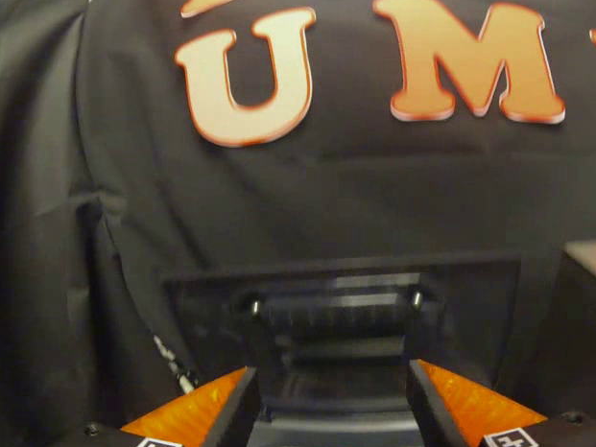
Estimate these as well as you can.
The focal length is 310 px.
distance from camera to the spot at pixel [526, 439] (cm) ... 4.8
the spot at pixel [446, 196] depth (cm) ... 54.6
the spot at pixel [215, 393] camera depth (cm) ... 11.4
